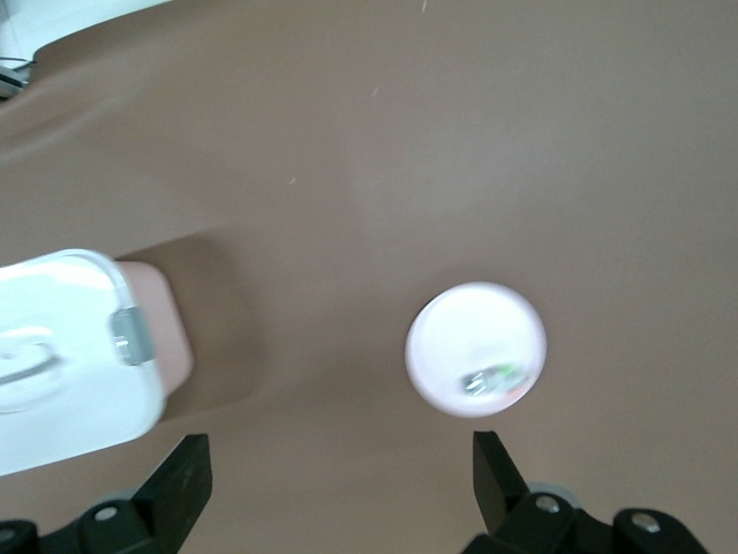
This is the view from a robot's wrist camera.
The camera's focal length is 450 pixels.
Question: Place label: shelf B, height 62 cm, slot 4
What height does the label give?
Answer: The label gives a height of 62 cm.

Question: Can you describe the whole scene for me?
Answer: A brown surface holds a pale dish with a small shiny, see-through item on it, and a pink container with a whitish lid sits at the left. Two black gripper fingers reach in from the bottom edge. A bit of a lighter area shows in the top left corner.

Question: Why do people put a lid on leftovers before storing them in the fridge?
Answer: A lid helps keep the food from drying out and stops smells from spreading.

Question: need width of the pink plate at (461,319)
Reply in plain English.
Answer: The real-world width of the pink plate at (461,319) is close to 195 mm.

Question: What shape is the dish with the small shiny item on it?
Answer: It is round.

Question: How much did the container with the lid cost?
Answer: The photo doesn't show what the container cost, so I can't tell.

